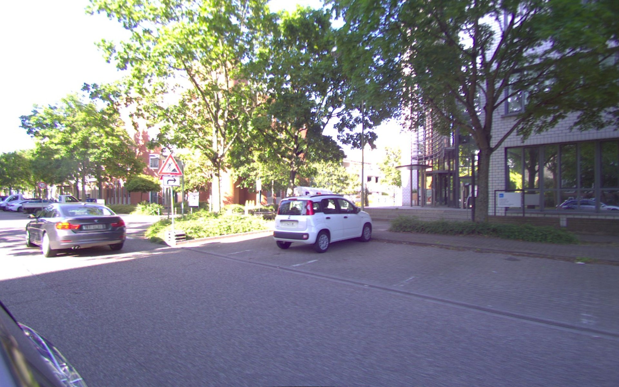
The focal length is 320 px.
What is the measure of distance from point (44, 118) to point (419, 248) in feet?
103

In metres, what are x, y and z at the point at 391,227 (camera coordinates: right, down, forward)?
(3.86, 1.50, 14.30)

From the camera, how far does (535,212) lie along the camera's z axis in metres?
14.3

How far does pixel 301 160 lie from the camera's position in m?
16.0

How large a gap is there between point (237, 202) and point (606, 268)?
3891cm

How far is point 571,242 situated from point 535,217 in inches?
125

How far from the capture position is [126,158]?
93.0ft

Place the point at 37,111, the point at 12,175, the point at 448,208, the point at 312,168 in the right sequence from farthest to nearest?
the point at 12,175 → the point at 37,111 → the point at 312,168 → the point at 448,208

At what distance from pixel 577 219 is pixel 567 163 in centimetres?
230

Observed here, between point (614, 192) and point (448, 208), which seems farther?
point (448, 208)

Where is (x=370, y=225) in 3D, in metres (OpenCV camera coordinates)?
(2.15, 1.05, 10.48)

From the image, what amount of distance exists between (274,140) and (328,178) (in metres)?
30.9

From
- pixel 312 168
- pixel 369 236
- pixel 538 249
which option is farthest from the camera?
pixel 312 168

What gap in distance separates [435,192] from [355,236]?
41.2 feet

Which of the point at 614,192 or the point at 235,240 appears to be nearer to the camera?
the point at 235,240

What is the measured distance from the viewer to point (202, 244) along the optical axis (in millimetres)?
10555

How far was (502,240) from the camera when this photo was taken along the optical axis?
9.38 m

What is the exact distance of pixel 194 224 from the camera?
12045 mm

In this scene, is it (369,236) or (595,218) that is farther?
(595,218)

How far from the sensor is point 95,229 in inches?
306

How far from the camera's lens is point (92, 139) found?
1025 inches

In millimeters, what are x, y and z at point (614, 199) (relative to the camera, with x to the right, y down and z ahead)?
(12225, 276, 12680)

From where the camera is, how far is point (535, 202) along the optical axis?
14401 mm
